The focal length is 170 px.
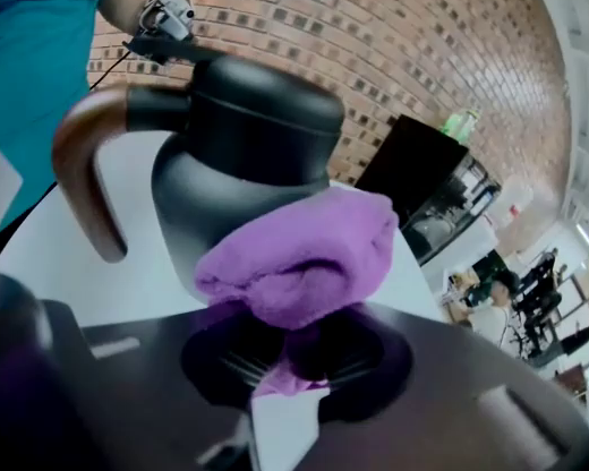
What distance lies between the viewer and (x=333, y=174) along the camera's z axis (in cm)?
82.5

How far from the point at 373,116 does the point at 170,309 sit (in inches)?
34.11

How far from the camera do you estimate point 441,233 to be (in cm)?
57.3

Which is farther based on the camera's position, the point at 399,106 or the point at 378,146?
the point at 378,146

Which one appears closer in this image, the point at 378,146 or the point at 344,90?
the point at 344,90

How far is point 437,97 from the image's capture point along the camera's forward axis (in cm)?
47.4

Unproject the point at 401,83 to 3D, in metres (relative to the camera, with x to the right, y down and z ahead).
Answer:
(0.440, -0.609, 0.458)

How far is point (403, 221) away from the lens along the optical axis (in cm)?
51.7

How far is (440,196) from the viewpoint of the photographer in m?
0.420

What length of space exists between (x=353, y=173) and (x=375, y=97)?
38.1 cm

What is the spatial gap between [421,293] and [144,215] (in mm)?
550

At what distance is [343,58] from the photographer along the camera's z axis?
0.412 meters

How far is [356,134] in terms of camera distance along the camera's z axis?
0.652m

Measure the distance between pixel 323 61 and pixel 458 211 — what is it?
2.440ft

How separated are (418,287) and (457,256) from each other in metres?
1.192

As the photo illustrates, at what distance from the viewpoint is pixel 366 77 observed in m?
0.461

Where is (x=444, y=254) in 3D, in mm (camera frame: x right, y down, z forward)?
(1207, 188, 1120)

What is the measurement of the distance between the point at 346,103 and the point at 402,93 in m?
0.261

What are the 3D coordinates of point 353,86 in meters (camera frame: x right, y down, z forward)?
(0.232, -0.574, 0.494)

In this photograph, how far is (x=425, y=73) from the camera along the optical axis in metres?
0.402
